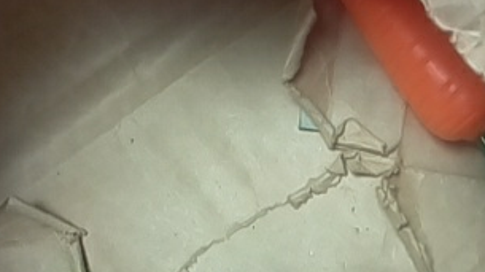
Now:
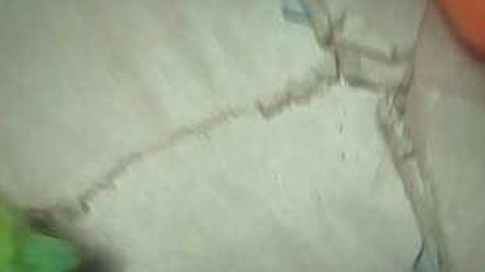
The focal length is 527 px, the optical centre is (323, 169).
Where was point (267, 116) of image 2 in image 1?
[297, 208]
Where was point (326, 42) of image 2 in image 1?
[333, 146]
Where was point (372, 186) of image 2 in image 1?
[382, 251]
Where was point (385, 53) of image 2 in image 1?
[378, 149]
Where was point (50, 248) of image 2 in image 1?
out of view
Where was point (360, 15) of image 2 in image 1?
[356, 123]
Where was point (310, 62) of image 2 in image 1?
[324, 163]
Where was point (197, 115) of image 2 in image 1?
[245, 213]
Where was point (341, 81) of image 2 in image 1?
[348, 175]
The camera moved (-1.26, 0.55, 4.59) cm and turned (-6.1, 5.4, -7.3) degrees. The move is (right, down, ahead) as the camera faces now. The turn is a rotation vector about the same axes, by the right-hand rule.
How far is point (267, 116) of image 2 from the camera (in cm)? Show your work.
In image 1: (297, 208)
Lens distortion: small
With the camera's turn undone = (297, 208) rotated by (6.1, -5.4, 7.3) degrees = (246, 145)
Shift in y = 145 - 116 = 29 px
Pixels from centre = 145 - 169 = -24 px
Depth = (focal length * move down - pixels from centre * move ahead) / shift = (527 * 0.55 - (-24) * 4.59) / 29 = (289.85 - (-110.16)) / 29 = 400.01 / 29 = 13.8 cm
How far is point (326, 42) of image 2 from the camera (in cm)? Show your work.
In image 1: (333, 146)
Lens distortion: small
With the camera's turn undone = (333, 146) rotated by (6.1, -5.4, 7.3) degrees = (290, 88)
Shift in y = 88 - 42 = 46 px
Pixels from centre = 88 - 169 = -81 px
Depth = (focal length * move down - pixels from centre * move ahead) / shift = (527 * 0.55 - (-81) * 4.59) / 46 = (289.85 - (-371.79)) / 46 = 661.64 / 46 = 14.4 cm
